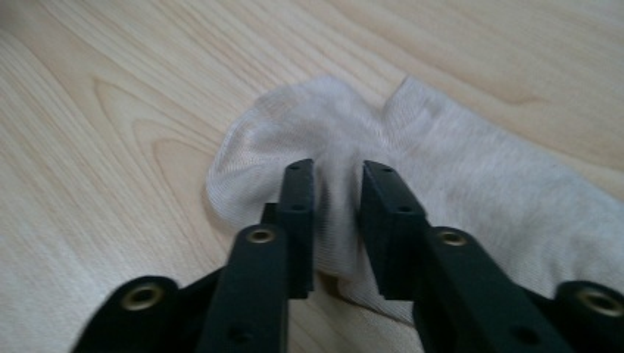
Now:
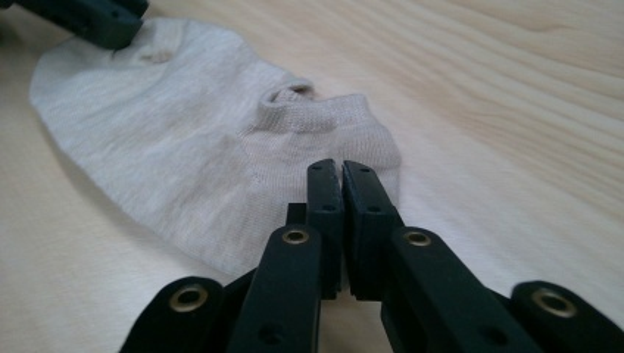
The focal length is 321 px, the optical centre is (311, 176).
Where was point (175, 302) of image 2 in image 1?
on the gripper
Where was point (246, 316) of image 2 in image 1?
on the gripper
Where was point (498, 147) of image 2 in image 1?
hidden
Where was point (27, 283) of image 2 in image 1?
out of view
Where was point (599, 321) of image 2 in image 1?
on the gripper
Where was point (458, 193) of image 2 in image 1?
hidden
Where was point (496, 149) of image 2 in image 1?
hidden
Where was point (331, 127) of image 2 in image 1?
hidden
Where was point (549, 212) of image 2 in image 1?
hidden
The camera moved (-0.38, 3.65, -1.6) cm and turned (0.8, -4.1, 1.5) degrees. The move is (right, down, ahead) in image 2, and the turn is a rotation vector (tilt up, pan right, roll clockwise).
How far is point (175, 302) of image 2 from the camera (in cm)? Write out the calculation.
Match in image 1: it moves with the camera, so can't triangulate
Estimated depth ≈ 5.6 cm
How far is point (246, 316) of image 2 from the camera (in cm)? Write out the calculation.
Match in image 1: it moves with the camera, so can't triangulate
Estimated depth ≈ 5.1 cm
